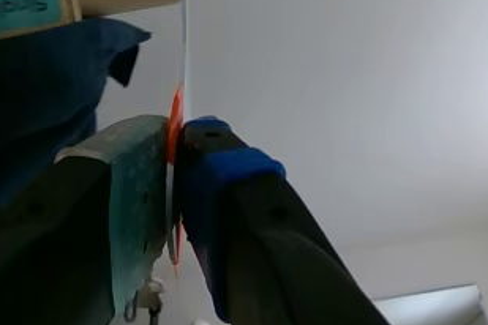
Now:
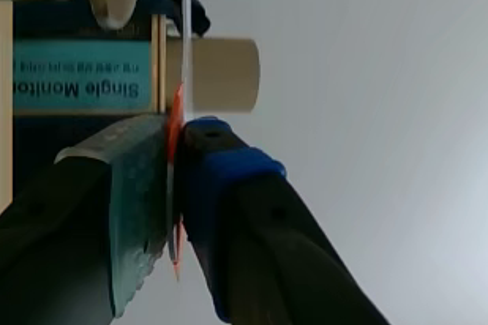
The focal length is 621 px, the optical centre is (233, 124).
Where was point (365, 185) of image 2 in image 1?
[341, 49]
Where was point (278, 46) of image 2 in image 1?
out of view
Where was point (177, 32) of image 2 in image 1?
out of view
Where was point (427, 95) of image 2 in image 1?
out of view
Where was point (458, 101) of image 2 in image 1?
out of view
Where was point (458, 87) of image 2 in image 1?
out of view
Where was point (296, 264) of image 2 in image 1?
on the gripper
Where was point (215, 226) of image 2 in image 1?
on the gripper
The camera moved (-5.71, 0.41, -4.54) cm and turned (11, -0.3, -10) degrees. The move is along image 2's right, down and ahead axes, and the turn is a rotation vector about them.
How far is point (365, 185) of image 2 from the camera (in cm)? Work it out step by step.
In image 1: (341, 49)
Lens distortion: small
Without the rotation = (341, 49) rotated by (-11, 0.3, 10) degrees = (345, 188)
Shift in x = 345 − 365 = -20 px
Pixels from centre = 345 − 233 = 112 px
Depth = (focal length × move right − pixels from centre × move ahead) / shift = (621 × (-5.71) − 112 × (-4.54)) / (-20) = (-3545.91 − (-508.48)) / (-20) = -3037.43 / (-20) = 151.9 cm
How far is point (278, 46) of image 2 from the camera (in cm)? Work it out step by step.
In image 1: out of view, so can't triangulate
Depth ≈ 119.9 cm
